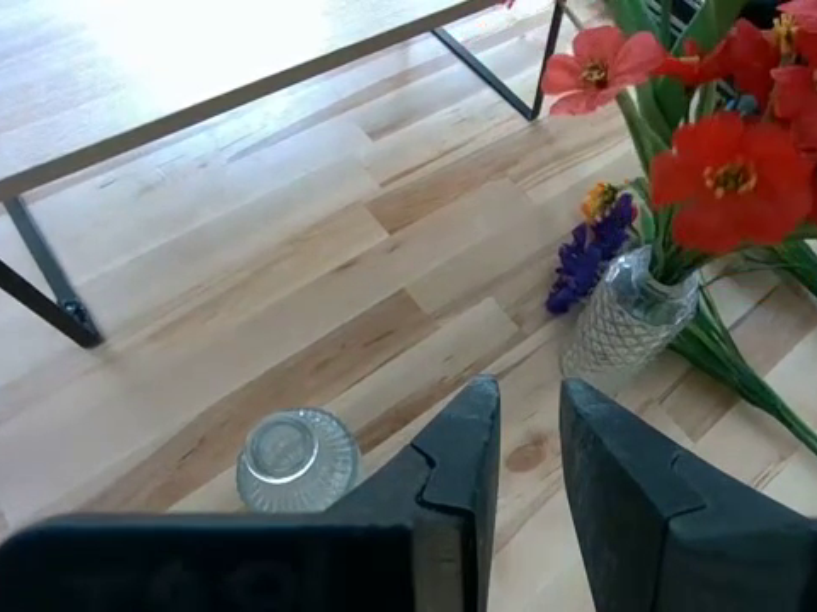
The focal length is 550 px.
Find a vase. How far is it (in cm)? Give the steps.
Position in the image: (639, 313)
Edges: (590, 300), (666, 346)
Span in the image = sqrt((666 - 590)^2 + (346 - 300)^2) = 89 px
Actual span ≈ 5.1 cm
Distance from the camera = focal length * actual span / span in the image = 550 * 5.1 / 89 = 31.5 cm
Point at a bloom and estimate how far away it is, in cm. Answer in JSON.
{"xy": [611, 62], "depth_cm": 18.4}
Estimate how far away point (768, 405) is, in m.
0.393
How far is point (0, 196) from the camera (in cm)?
25.5
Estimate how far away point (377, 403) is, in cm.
37.2
